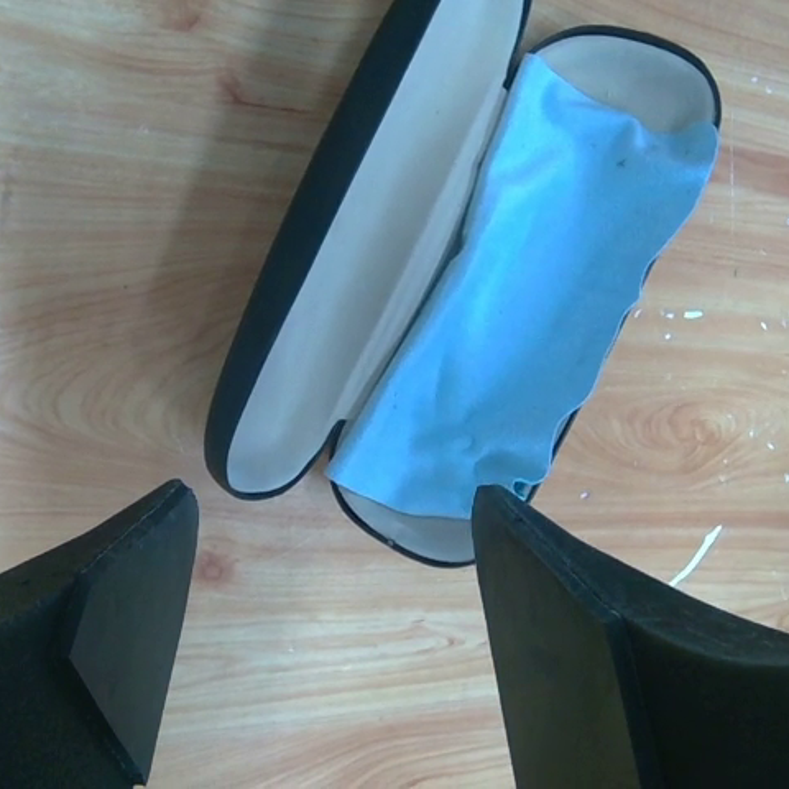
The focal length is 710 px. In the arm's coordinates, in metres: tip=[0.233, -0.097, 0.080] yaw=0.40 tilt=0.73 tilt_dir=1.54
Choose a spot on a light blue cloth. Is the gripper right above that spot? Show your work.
Light blue cloth: at (589, 184)
Where the gripper would land: (271, 432)
Error right in the image ~ 0.094 m
Error up in the image ~ 0.068 m
Image right, in the arm's axes = (cos(yaw), sin(yaw)) = (cos(0.40), sin(0.40)) = (0.921, 0.389)
Image up, in the arm's axes = (-sin(yaw), cos(yaw)) = (-0.389, 0.921)
Move = error right * image right + error up * image up = 0.094 * (0.921, 0.389) + 0.068 * (-0.389, 0.921) = (0.060, 0.099) m
Target = tip + move = (0.233, -0.097) + (0.060, 0.099) = (0.293, 0.002) m
Distance to move = sqrt(0.060**2 + 0.099**2) = 0.116 m
Lined up (within 0.02 m)? 0.116 >= 0.02, so no
